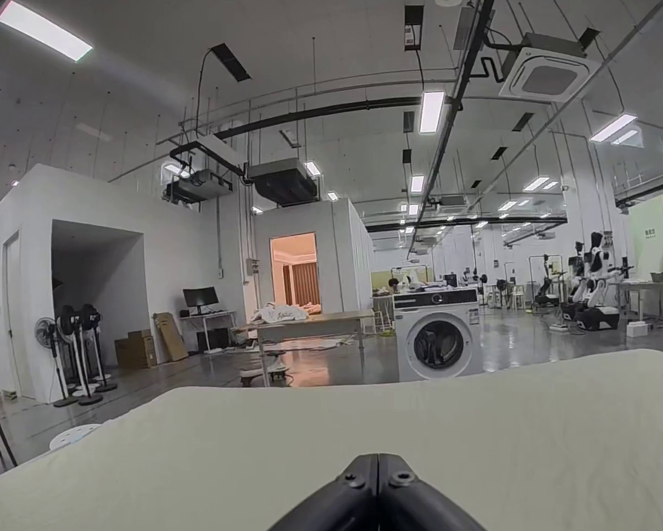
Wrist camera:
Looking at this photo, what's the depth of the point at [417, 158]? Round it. 904 cm.
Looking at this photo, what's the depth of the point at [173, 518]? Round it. 34 cm.
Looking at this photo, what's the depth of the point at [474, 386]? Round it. 82 cm.
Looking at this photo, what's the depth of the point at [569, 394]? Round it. 60 cm.
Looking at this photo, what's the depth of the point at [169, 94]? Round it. 546 cm.
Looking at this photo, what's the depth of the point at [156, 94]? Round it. 533 cm.
